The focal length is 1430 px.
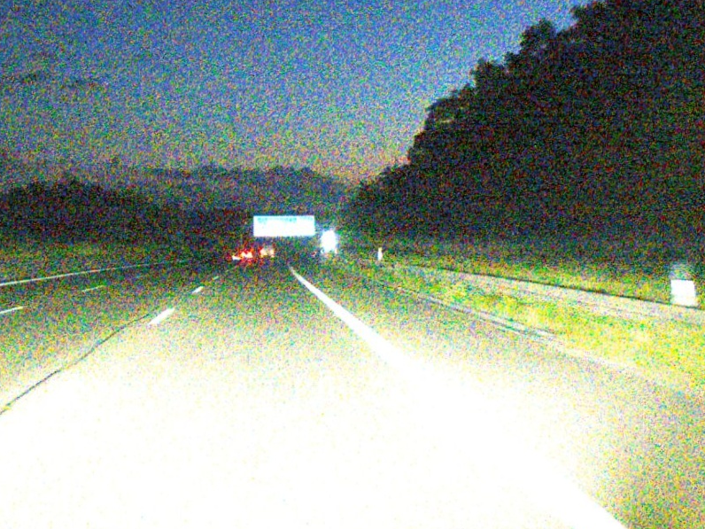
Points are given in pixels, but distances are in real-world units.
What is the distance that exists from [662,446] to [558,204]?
93.1ft

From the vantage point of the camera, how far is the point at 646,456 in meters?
10.8

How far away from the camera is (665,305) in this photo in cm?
1903

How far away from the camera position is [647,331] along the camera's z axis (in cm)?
1912

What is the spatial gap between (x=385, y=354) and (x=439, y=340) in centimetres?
349

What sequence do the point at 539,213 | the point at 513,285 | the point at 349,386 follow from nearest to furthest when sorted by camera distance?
the point at 349,386
the point at 513,285
the point at 539,213

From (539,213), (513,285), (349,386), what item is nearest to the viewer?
(349,386)

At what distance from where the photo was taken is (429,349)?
21.1 metres

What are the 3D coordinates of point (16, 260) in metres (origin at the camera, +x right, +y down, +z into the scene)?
(-14.34, -0.18, 60.45)

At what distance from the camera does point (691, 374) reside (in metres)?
16.4

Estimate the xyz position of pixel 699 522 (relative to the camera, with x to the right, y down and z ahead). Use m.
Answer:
(1.95, 1.38, 8.20)

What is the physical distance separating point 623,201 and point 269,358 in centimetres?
1575

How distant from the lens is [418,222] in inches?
2913

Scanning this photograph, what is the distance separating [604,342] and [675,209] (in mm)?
9175

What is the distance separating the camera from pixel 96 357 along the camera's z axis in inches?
751

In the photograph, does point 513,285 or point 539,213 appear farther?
point 539,213

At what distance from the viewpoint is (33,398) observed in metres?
14.1

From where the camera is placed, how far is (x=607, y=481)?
31.5ft

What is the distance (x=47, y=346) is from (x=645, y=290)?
28.8 ft

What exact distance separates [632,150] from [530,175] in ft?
37.3

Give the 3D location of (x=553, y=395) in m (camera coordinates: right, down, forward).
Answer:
(2.07, 1.29, 14.98)
